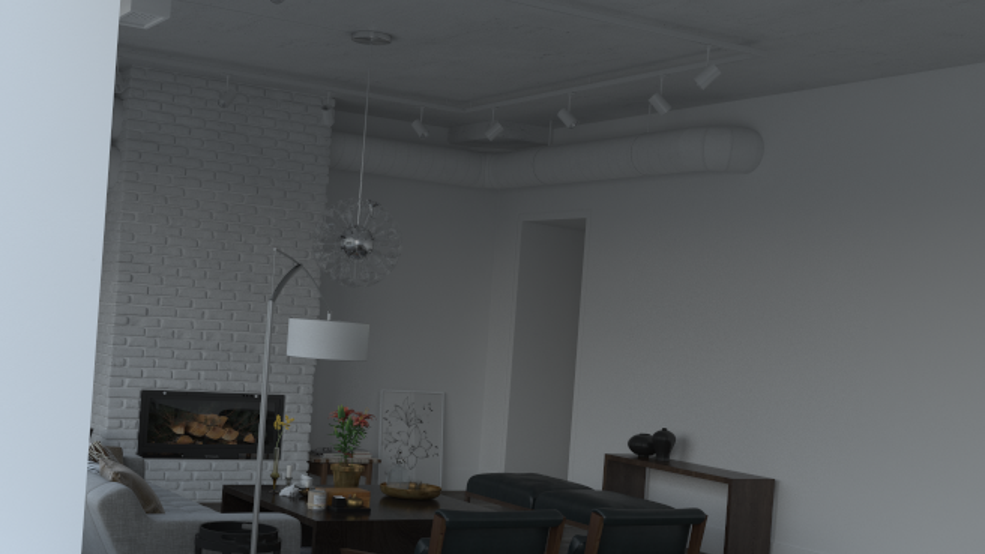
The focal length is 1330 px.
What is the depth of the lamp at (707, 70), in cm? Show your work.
Edge pixels: (709, 47), (702, 90)
Actual size ≈ 24.4 cm
Size in the image = √((709 − 702)² + (90 − 47)²) = 44 px
Depth = focal length × actual size ÷ size in the image = 1330 × 24.4 ÷ 44 = 737.5 cm
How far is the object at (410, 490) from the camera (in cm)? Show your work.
Edge pixels: (380, 490), (441, 490)
Actual size ≈ 37.7 cm
Size in the image = 441 − 380 = 61 px
Depth = focal length × actual size ÷ size in the image = 1330 × 37.7 ÷ 61 = 822.0 cm
